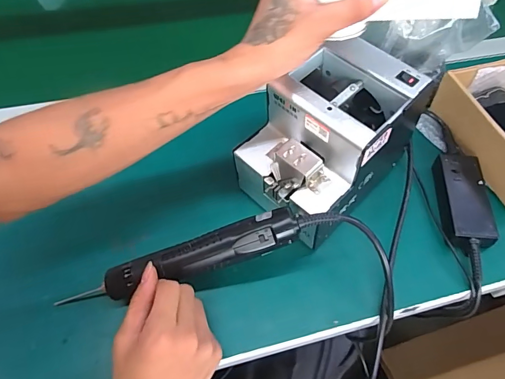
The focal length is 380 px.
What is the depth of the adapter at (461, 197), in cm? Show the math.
Opposite edges: (441, 153), (467, 253)
True size ≈ 12.3 cm
Apparent size = √((467 - 441)² + (253 - 153)²) = 103 px
Depth = focal length × true size / apparent size = 380 × 12.3 / 103 = 45.4 cm
